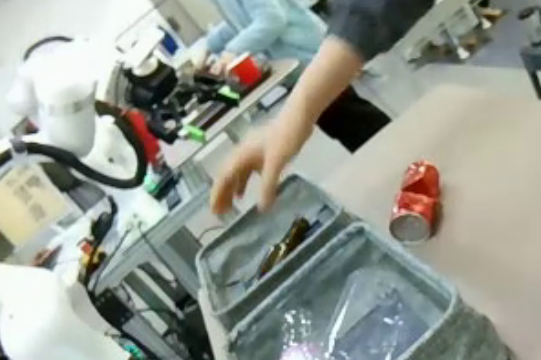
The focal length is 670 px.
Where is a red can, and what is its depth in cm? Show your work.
Position in the image: (419, 196)
Endpoints: (398, 197), (440, 210)
Size in pixels = √((440 - 398)² + (210 - 197)²) = 44 px
Physical size ≈ 5.4 cm
Depth = focal length · physical size / size in pixels = 670 · 5.4 / 44 = 82.2 cm
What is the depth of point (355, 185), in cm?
108.7
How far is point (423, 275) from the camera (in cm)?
59.6
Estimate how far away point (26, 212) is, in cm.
305.8
